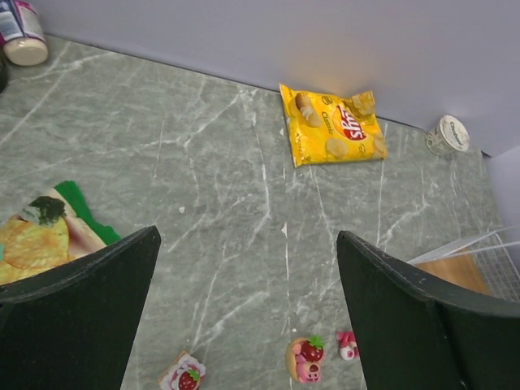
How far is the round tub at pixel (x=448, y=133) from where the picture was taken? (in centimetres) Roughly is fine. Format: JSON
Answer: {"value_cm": 74}
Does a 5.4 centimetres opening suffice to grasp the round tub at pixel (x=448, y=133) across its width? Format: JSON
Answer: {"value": false}
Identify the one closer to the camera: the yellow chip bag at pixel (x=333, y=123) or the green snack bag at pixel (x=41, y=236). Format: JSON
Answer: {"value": "green snack bag"}
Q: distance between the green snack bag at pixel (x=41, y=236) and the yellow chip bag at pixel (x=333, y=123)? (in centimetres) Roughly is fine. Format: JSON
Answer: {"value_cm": 53}
